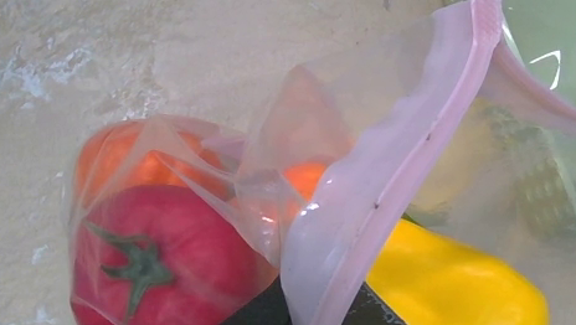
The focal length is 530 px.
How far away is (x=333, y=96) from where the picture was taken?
1.182 feet

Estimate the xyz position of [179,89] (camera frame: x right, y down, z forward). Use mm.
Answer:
(-72, -49, 374)

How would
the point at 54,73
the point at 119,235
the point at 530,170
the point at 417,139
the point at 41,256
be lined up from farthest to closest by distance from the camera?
1. the point at 54,73
2. the point at 41,256
3. the point at 530,170
4. the point at 119,235
5. the point at 417,139

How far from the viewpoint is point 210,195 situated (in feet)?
0.795

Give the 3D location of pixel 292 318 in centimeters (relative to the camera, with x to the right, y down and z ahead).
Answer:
(0.1, 2.7, 9.2)

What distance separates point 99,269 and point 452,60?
0.569 feet

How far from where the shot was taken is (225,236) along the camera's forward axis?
0.228 meters

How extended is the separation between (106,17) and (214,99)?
3.80 inches

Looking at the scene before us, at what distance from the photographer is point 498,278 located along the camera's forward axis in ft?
0.570

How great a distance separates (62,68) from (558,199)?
33.0 cm

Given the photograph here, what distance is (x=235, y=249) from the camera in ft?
0.743

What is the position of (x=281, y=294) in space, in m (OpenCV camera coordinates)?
(-0.001, 0.025, 0.102)

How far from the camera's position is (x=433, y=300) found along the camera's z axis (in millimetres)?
171

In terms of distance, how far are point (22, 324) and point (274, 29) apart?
0.248m

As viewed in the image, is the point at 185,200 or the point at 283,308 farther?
the point at 185,200

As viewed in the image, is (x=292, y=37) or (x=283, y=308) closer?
(x=283, y=308)

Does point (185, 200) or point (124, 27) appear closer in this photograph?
point (185, 200)

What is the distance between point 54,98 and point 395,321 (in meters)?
0.342

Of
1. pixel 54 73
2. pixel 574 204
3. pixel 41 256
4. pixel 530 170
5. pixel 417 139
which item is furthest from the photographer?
pixel 54 73

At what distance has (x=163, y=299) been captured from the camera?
217 mm

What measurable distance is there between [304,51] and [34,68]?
0.183 meters

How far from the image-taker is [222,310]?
0.709ft

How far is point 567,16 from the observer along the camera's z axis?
14.80 inches
